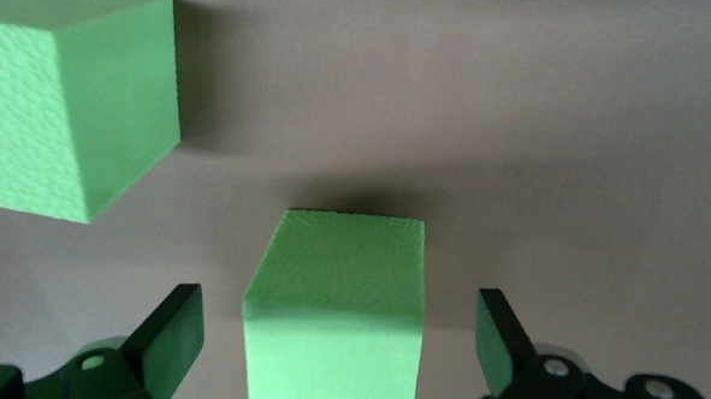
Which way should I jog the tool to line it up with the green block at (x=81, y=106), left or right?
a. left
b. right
a
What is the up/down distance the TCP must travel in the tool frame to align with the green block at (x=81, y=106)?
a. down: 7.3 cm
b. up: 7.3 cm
b
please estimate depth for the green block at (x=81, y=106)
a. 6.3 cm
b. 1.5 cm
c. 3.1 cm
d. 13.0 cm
d
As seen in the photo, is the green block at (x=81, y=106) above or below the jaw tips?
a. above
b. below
a
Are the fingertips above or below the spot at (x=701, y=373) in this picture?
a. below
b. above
b
